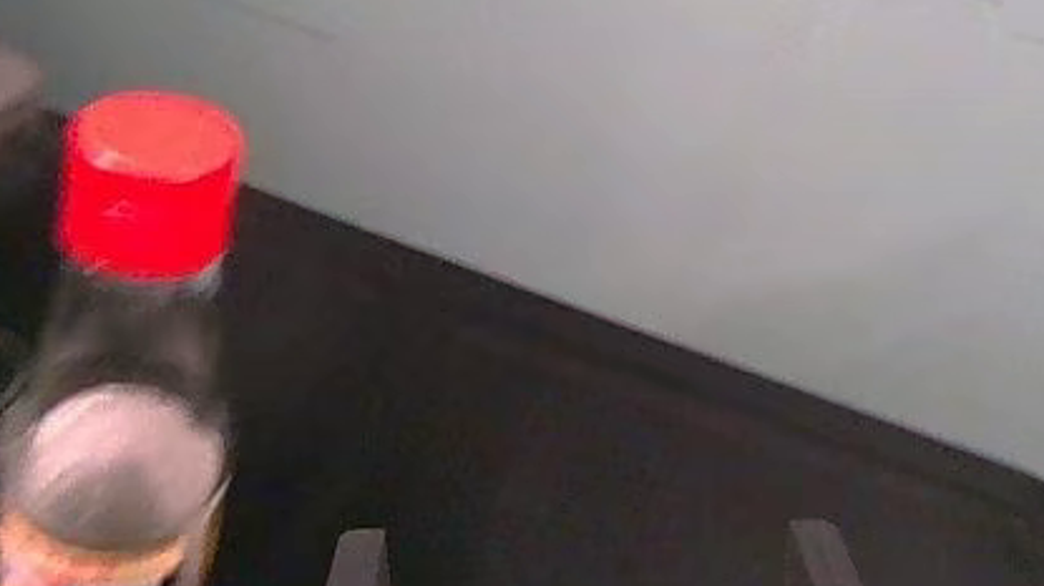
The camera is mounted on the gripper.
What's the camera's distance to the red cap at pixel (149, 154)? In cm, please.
16.6 centimeters
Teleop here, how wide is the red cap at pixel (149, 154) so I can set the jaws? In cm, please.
2.8 centimeters
